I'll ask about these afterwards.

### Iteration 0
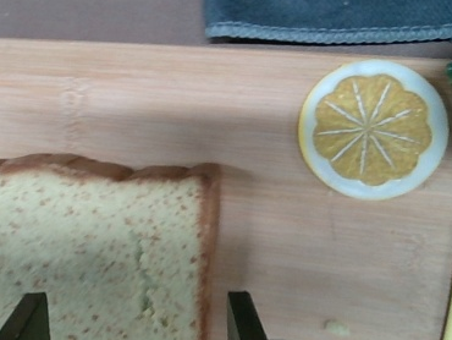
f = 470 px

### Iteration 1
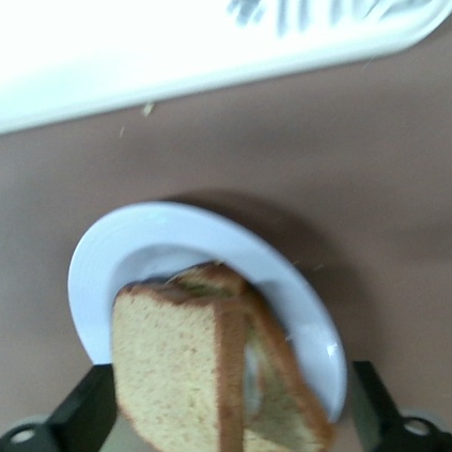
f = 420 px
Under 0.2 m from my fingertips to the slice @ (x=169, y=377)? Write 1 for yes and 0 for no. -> 1
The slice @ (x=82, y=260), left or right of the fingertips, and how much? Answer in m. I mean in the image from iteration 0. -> Left: 0.029 m.
